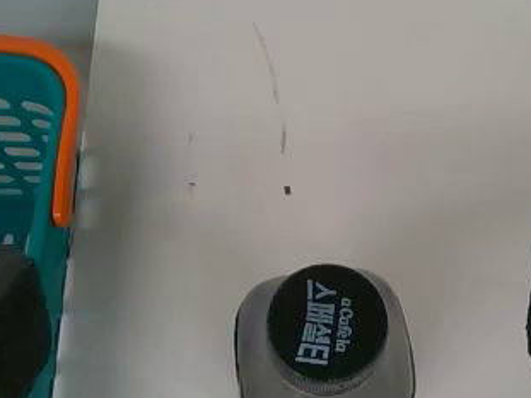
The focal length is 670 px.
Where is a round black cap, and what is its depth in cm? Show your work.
Pixel: (328, 315)
Edges: (327, 265), (327, 393)
Apparent size = 393 - 265 = 128 px
Physical size ≈ 4.0 cm
Distance = focal length × physical size / apparent size = 670 × 4.0 / 128 = 20.9 cm
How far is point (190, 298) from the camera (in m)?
0.380
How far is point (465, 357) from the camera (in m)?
0.371
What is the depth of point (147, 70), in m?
0.439
